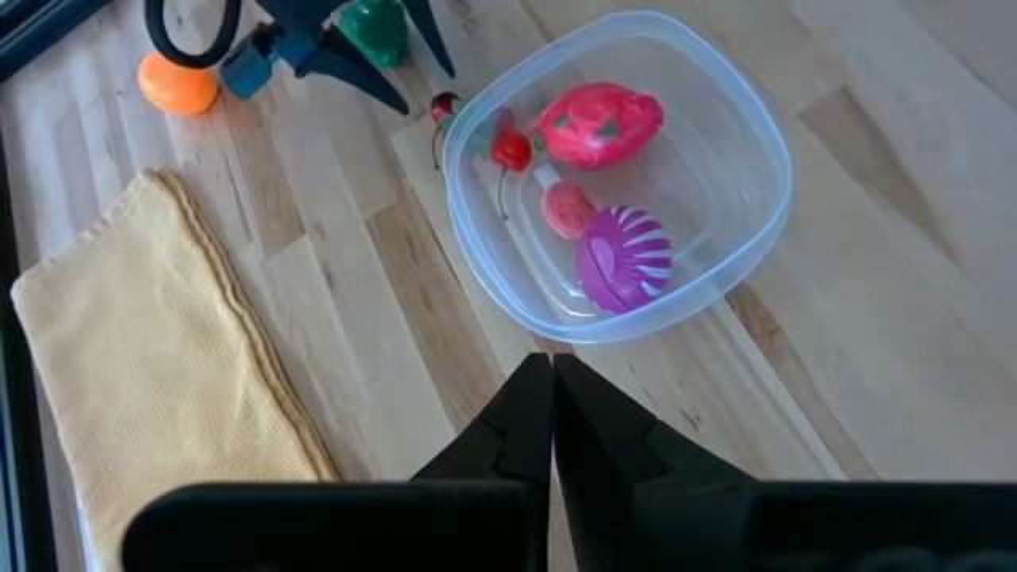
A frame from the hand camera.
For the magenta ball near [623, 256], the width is 48 mm.
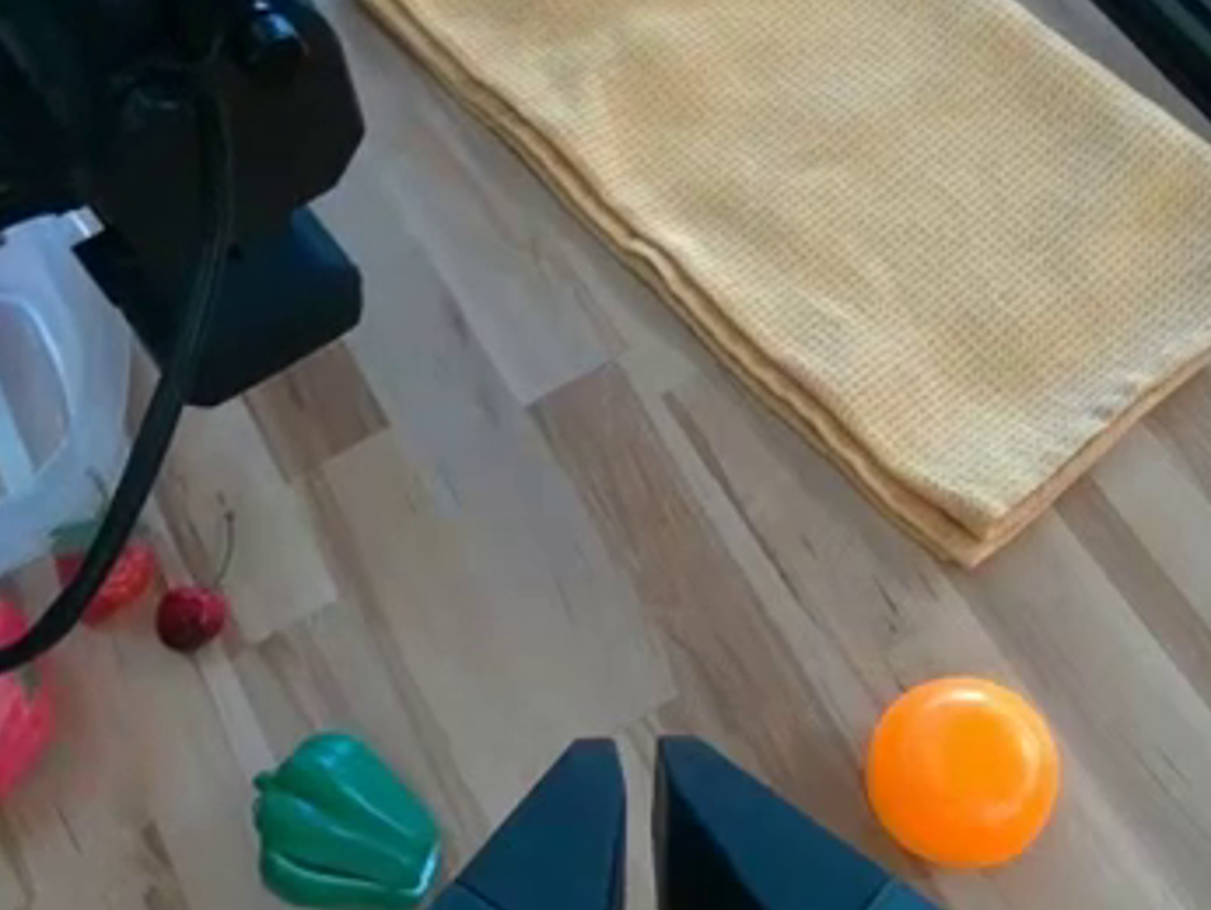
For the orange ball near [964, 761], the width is 53 mm.
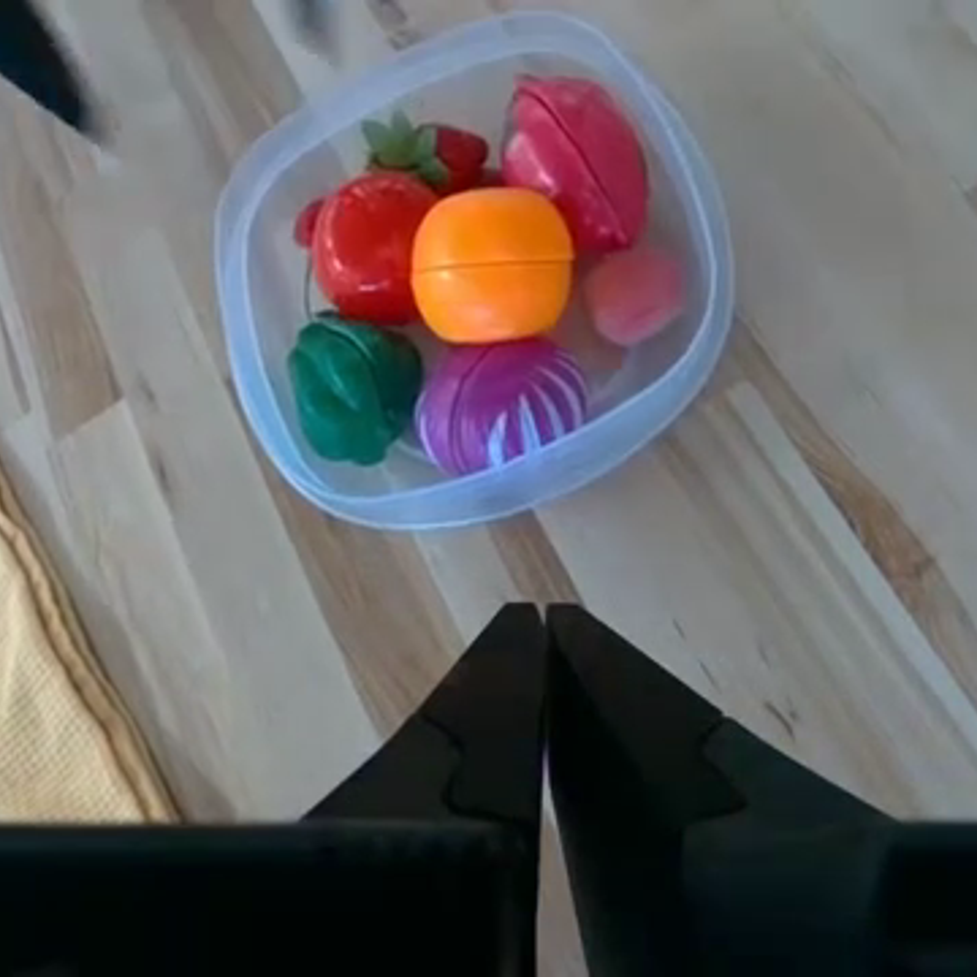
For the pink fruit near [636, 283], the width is 33 mm.
